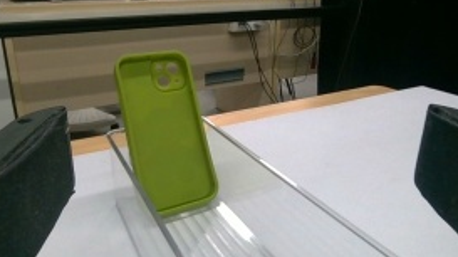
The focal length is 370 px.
For a robot that picked up the tray at pixel (265, 244), which way would it carry it to reach the phone case at pixel (170, 152), left or right in the frame? -> Left
To land on the tray at pixel (265, 244), should the phone case at pixel (170, 152) move up or down on screen? -> Down
Is a gripper opening of 4 centimetres wide enough to fit around the phone case at pixel (170, 152)? (yes/no) -> No
